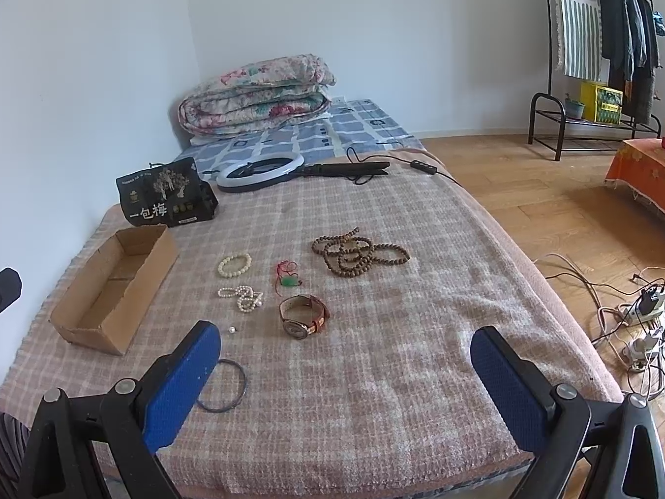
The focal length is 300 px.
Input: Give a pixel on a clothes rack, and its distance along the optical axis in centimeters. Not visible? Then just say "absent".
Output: x=550, y=41, 121 cm
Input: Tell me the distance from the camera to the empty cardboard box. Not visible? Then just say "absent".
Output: 45 cm.
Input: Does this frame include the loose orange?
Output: No.
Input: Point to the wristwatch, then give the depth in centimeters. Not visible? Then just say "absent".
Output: x=302, y=316, 38 cm
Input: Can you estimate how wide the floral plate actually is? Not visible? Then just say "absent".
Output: absent
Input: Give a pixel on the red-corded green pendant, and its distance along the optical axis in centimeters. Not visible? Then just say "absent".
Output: x=287, y=279, 44 cm
